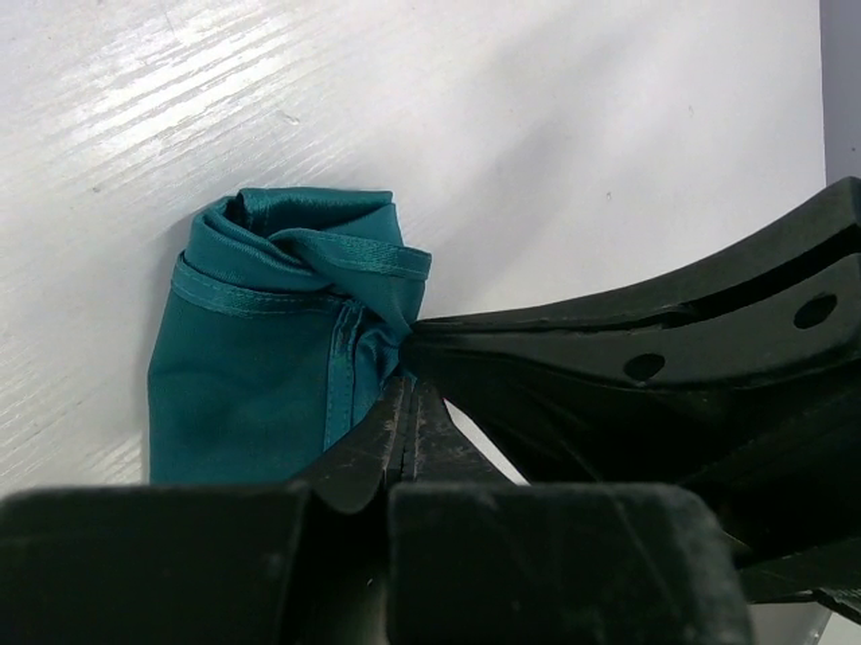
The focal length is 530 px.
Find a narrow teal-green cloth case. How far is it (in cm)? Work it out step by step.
Pixel: (297, 285)
Endpoints: (159, 335), (404, 335)
Apparent span = 404 − 159 = 245 px
Actual span ≈ 7.1 cm
Depth = focal length × actual span ÷ apparent span = 530 × 7.1 ÷ 245 = 15.4 cm
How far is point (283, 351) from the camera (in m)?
0.165
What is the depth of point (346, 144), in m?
0.183
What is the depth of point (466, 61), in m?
0.208
